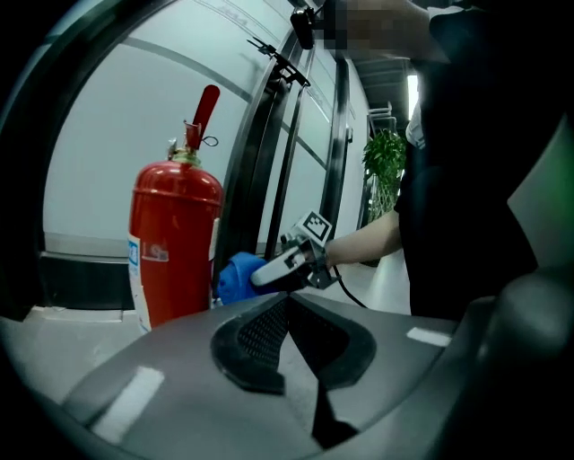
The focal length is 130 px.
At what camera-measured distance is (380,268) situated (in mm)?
1417

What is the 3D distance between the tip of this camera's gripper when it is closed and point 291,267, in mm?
117

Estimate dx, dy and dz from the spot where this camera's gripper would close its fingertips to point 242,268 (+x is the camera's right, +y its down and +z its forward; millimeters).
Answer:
(-84, 13, 109)

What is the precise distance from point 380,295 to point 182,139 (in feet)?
4.22

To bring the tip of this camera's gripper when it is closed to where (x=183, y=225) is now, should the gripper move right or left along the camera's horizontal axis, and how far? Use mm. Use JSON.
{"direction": "left", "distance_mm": 124}

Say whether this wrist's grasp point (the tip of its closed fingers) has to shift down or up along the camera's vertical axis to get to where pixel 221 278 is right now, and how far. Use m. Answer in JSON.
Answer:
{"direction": "down", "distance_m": 0.031}

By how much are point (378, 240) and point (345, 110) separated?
155.8 cm

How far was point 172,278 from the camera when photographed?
124 millimetres

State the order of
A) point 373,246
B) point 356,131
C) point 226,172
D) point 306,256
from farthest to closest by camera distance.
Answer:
1. point 356,131
2. point 226,172
3. point 373,246
4. point 306,256

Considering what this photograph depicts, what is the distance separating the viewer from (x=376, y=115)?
7.008 ft

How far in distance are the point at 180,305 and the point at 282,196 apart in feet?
1.74

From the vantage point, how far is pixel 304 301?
3.61 inches

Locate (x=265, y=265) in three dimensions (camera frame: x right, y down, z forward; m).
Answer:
(-0.037, 0.060, 0.217)

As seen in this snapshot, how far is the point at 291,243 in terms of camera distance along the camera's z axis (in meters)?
0.27

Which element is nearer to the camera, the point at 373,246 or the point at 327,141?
the point at 373,246

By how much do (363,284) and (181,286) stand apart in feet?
3.69

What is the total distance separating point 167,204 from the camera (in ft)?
0.38

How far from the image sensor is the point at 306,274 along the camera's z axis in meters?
0.26

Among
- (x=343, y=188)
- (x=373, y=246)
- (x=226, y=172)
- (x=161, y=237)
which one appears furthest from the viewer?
(x=343, y=188)

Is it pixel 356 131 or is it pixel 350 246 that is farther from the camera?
pixel 356 131

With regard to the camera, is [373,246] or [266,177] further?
[266,177]

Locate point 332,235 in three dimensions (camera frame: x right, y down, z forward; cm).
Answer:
(40.1, 6.2, 116.9)

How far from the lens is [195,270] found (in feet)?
0.48

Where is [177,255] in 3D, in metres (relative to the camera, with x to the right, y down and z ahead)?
(-0.125, 0.030, 0.127)

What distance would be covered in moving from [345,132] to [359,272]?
1.40 metres

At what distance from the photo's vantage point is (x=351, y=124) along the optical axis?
4.230 feet

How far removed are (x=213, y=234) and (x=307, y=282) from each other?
19.0 centimetres
